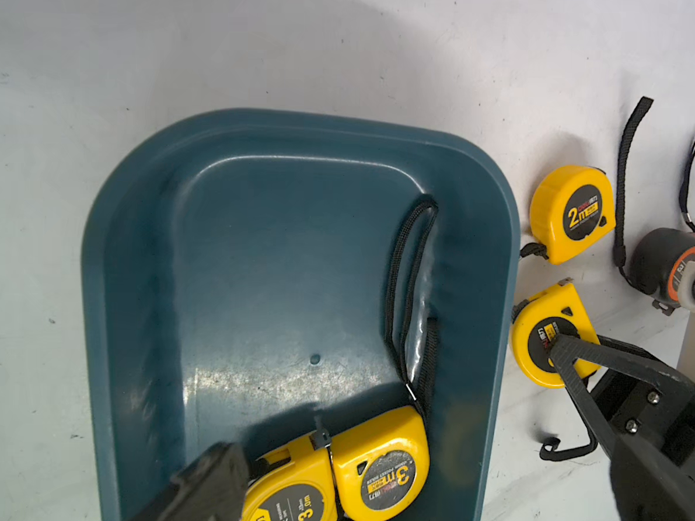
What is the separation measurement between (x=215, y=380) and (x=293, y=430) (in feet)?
0.176

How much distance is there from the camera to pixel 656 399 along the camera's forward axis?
8.54 inches

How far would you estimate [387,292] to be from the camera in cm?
23.3

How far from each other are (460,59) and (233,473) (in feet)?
0.674

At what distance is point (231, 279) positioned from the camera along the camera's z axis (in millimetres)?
206

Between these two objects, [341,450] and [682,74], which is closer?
[341,450]

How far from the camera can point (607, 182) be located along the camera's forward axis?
232mm

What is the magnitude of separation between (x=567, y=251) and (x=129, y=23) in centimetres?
25.6

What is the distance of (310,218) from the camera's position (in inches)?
8.20

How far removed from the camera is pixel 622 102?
0.823 ft

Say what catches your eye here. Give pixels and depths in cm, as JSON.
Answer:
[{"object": "black-and-orange tape measure", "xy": [662, 261], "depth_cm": 27.0}]

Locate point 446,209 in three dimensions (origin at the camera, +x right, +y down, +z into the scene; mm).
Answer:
(57, -27, 211)

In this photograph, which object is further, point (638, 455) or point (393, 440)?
point (393, 440)

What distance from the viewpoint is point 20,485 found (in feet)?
0.686

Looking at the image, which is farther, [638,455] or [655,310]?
[655,310]

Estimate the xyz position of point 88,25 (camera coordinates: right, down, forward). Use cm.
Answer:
(-9.7, -8.5, 16.2)

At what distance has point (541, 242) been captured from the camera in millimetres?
244
